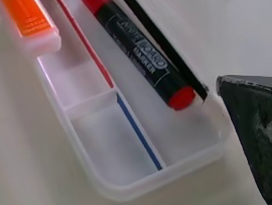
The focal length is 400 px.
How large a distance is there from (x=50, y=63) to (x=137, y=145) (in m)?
0.086

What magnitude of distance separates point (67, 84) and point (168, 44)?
72 millimetres

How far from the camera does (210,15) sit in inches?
10.02

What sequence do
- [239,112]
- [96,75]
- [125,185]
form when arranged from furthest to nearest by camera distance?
[96,75]
[125,185]
[239,112]

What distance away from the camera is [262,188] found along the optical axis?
9.5 centimetres

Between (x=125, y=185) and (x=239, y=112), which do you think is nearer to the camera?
(x=239, y=112)

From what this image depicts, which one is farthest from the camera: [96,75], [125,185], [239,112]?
[96,75]

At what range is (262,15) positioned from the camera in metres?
0.230

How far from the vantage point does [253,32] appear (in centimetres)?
23.5

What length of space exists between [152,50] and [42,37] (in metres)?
0.075

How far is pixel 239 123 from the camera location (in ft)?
0.342

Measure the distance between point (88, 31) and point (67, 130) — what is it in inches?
3.43

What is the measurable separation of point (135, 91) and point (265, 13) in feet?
0.290

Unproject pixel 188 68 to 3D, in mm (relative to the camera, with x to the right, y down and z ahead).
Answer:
(32, -22, 263)

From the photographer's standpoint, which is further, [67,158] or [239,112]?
[67,158]

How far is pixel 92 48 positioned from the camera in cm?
26.8

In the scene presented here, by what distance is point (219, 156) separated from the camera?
0.815ft

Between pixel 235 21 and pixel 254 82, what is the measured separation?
0.158 metres

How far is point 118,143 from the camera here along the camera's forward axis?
246mm

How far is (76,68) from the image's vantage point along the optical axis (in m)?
0.275

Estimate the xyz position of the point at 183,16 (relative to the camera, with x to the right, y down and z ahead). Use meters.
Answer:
(0.030, -0.056, 0.269)

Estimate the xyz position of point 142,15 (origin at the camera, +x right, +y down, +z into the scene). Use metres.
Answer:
(0.004, -0.062, 0.291)

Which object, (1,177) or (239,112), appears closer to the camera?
(239,112)
